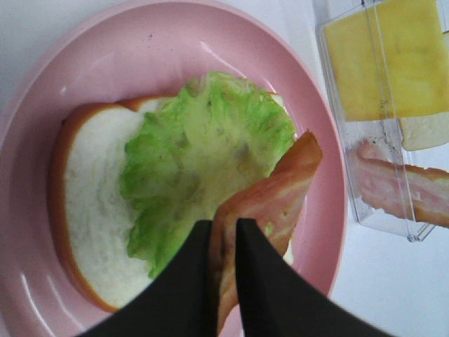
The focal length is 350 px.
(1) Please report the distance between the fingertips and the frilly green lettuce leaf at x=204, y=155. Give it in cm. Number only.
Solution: 5.6
